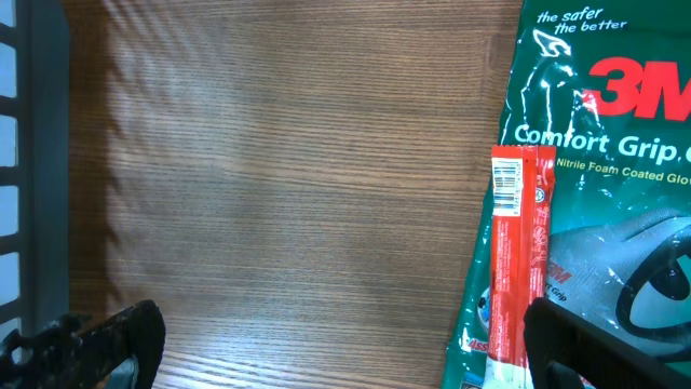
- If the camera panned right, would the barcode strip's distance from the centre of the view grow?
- No.
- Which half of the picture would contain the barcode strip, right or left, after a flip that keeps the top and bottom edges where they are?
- Left.
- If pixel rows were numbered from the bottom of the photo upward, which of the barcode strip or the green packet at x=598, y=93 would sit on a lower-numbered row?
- The barcode strip.
